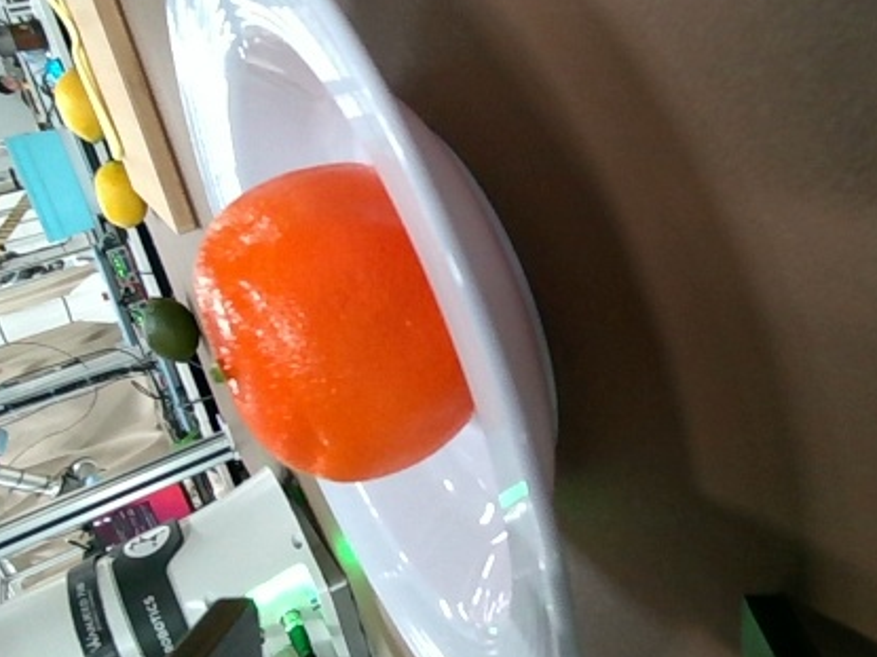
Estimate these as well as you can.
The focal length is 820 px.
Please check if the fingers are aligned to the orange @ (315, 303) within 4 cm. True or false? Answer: False
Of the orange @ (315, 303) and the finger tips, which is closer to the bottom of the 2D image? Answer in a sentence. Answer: The finger tips are nearer the bottom of the 2D image than the orange @ (315, 303).
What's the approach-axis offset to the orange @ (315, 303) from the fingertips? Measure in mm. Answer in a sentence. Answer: The forward offset of the orange @ (315, 303) from the gripper's fingertips along the gripper's pointing direction is 8 mm.
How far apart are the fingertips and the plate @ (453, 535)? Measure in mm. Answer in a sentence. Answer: From the fingertips, the distance to the plate @ (453, 535) comes to 72 mm.
